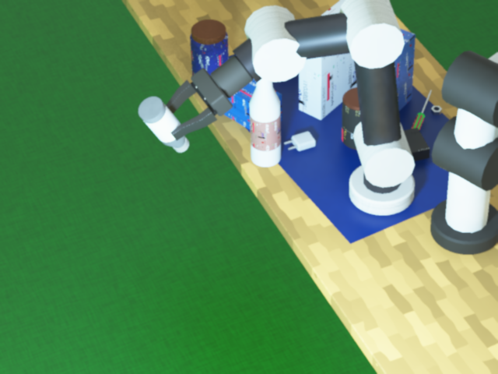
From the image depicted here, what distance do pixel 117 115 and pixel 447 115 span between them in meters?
1.270

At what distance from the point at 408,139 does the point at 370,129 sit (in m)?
0.251

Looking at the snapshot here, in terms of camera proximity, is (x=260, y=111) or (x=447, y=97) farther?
(x=260, y=111)

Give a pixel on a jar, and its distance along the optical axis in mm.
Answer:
[208, 45], 3158 mm

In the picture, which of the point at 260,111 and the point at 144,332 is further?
the point at 144,332

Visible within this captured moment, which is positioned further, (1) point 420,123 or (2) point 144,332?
(2) point 144,332

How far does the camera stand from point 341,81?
10.413 feet

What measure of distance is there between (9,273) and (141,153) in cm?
53.1

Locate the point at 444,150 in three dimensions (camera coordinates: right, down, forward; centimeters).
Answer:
(35.2, -6.5, 276.3)

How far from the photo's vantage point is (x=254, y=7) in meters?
3.478

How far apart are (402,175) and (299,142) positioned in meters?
0.278

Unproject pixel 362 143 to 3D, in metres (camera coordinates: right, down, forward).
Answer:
(0.215, -0.082, 2.902)

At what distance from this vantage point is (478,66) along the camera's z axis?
267.0cm

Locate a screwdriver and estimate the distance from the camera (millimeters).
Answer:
(420, 116), 3148 millimeters

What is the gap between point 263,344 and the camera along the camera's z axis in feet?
11.661

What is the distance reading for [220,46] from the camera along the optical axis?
316.4 cm

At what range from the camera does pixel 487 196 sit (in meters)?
2.827

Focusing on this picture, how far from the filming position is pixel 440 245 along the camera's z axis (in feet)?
9.464

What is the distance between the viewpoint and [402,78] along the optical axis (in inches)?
123.55
